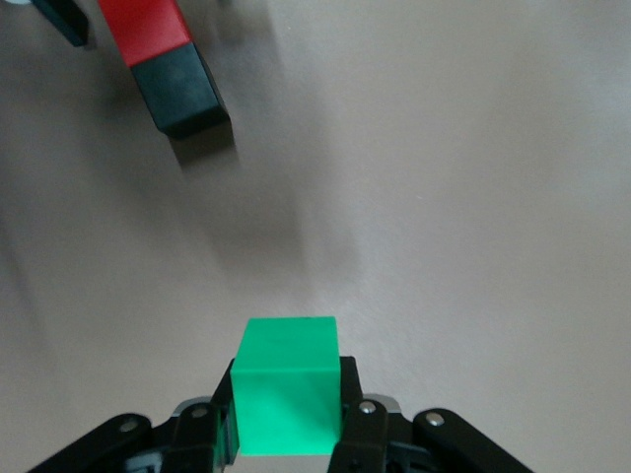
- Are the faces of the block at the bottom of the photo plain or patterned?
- Its visible faces are plain, with no printed pattern.
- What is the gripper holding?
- A green cube
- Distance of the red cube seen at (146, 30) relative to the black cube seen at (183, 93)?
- ~1.4 in
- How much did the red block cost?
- Can't tell from the photo
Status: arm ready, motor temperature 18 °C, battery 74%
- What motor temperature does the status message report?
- 18 °C
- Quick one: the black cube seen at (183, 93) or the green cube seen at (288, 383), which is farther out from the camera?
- the black cube
